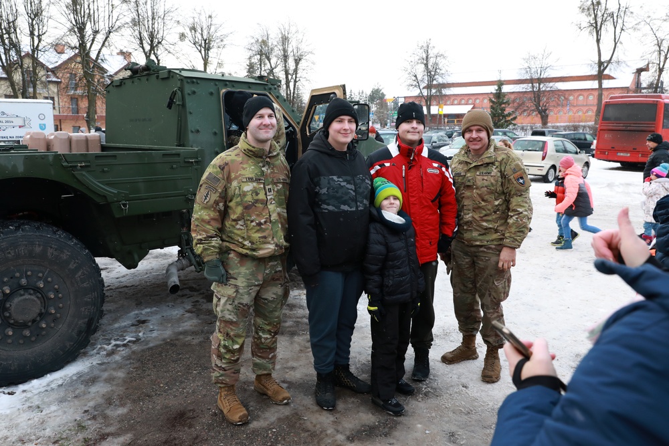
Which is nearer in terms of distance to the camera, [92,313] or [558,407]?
[558,407]

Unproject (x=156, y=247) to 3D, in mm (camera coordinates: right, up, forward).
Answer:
(-1505, -209, 3977)

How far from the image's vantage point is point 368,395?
320 centimetres

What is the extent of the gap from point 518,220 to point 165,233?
9.16ft

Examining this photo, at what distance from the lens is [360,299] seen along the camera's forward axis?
16.6 feet

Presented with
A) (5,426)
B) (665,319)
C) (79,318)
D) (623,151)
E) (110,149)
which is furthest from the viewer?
(623,151)

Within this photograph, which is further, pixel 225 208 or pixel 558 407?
pixel 225 208

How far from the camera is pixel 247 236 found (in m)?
2.85

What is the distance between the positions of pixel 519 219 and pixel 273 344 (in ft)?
6.08

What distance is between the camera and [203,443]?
2648 mm

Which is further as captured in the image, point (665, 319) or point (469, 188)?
point (469, 188)

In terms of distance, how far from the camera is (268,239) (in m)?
2.88

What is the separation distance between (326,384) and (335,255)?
0.89m

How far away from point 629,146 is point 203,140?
18304 mm

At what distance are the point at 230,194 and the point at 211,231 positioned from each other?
25cm

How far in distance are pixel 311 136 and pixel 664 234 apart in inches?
148

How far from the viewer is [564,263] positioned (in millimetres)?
6293

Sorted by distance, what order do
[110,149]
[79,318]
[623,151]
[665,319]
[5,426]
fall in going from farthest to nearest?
[623,151]
[110,149]
[79,318]
[5,426]
[665,319]

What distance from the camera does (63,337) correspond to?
3.27 metres

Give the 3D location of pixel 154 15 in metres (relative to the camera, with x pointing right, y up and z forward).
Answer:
(-10.70, 12.30, 27.94)

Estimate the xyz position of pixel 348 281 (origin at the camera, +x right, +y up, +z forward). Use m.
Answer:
(0.09, -0.38, 3.08)

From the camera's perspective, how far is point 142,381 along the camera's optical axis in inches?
131

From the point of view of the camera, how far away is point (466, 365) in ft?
11.8
